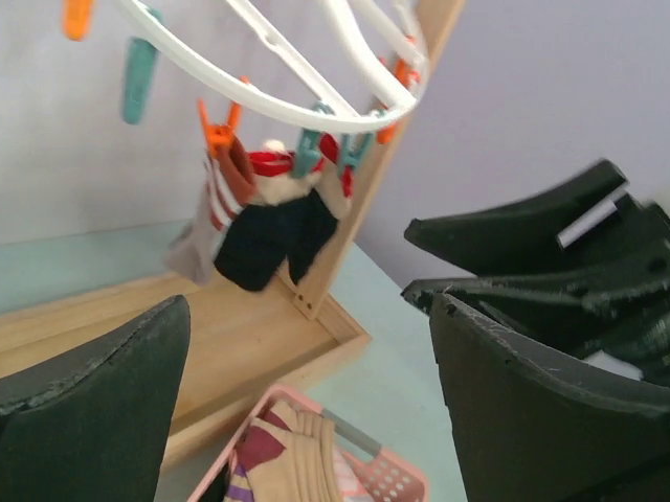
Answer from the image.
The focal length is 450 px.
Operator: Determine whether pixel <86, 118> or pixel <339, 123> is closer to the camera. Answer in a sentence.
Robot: Of pixel <339, 123> and pixel <86, 118>, the one nearer the lens is pixel <339, 123>.
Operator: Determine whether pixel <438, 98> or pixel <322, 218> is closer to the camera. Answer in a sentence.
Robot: Of pixel <322, 218> and pixel <438, 98>, the one nearer the lens is pixel <322, 218>.
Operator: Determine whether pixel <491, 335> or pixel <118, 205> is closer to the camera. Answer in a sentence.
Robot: Of pixel <118, 205> and pixel <491, 335>, the one nearer the lens is pixel <491, 335>.
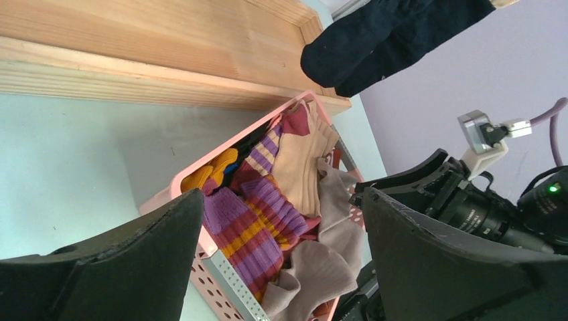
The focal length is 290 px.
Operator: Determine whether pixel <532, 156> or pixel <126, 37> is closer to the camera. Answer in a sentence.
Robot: Of pixel <126, 37> and pixel <532, 156>, the one nearer the lens is pixel <126, 37>.
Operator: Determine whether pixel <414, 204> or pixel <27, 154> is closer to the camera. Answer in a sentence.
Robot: Of pixel <27, 154> and pixel <414, 204>, the one nearer the lens is pixel <27, 154>.
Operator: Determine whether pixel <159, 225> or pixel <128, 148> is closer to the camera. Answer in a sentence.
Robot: Of pixel <128, 148> and pixel <159, 225>, the one nearer the lens is pixel <159, 225>.
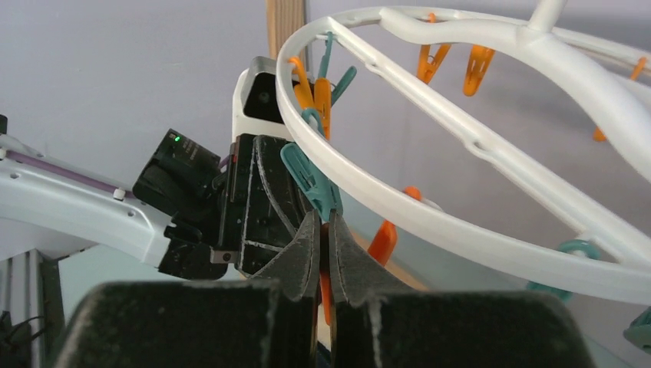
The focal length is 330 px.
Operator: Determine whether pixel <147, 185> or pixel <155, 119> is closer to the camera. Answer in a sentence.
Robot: Of pixel <155, 119> and pixel <147, 185>, the one nearer the lens is pixel <147, 185>.
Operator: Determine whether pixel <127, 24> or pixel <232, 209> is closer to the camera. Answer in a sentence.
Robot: Of pixel <232, 209> and pixel <127, 24>, the one nearer the lens is pixel <232, 209>.
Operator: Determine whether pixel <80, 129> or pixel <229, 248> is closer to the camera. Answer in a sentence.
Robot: Of pixel <229, 248> and pixel <80, 129>, the one nearer the lens is pixel <229, 248>.
